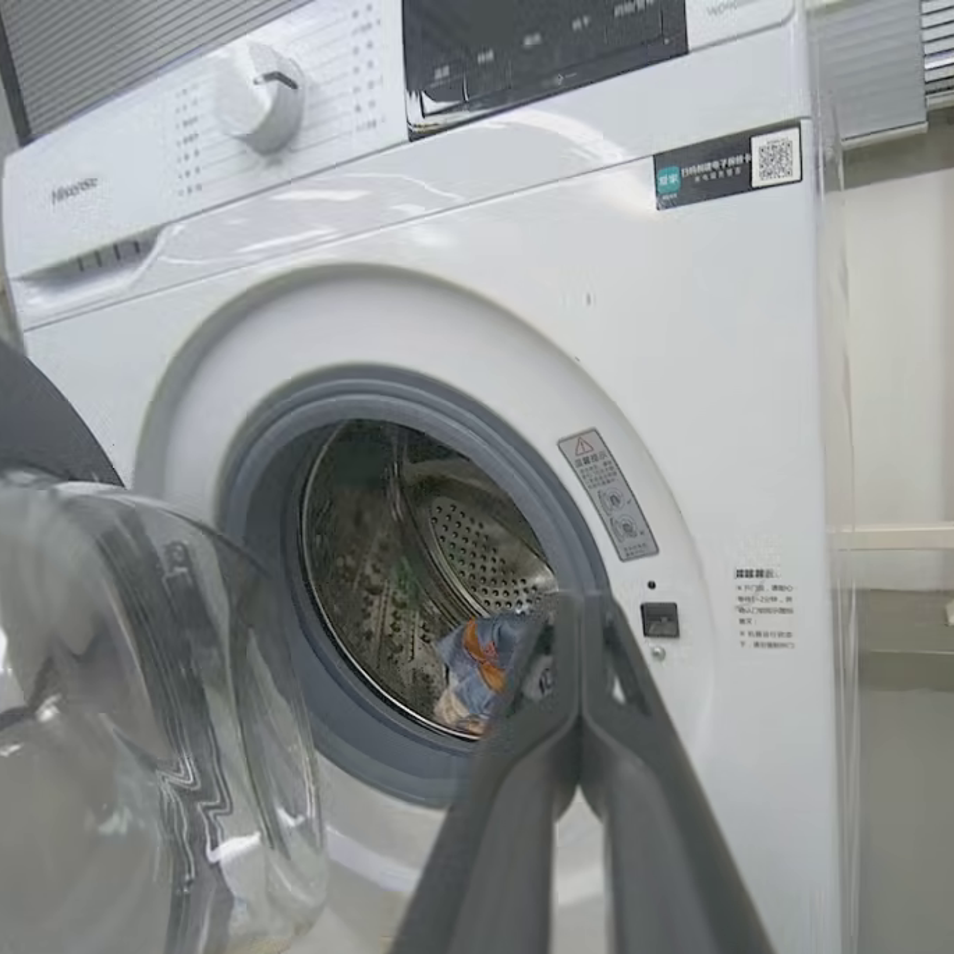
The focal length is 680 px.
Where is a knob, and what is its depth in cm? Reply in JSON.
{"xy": [258, 99], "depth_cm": 37.8}
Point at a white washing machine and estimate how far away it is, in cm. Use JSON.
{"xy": [412, 255], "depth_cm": 37.4}
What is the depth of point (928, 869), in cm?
71.0
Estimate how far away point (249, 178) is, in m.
0.407
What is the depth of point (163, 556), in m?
0.335
